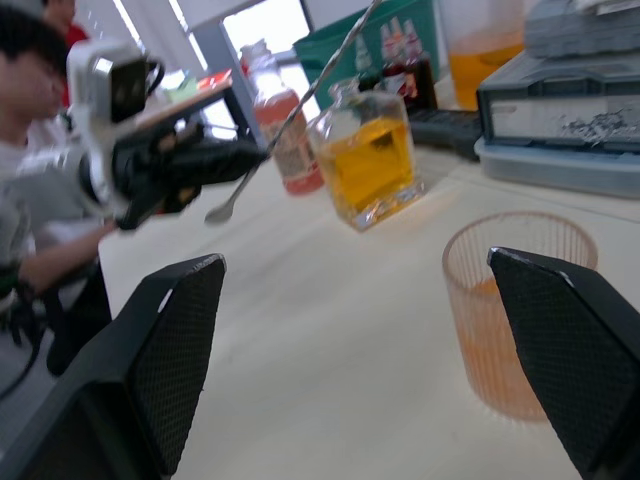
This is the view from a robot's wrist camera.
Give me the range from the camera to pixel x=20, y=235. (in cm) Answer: The distance from the camera to pixel x=20, y=235 is 30.0 centimeters.
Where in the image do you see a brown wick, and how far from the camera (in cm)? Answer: No brown wick in view, so I can't say.
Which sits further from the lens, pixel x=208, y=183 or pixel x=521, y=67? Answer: Depth comparison of pixel x=521, y=67 and pixel x=208, y=183: the farther is pixel x=521, y=67.
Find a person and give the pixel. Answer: x=40, y=60
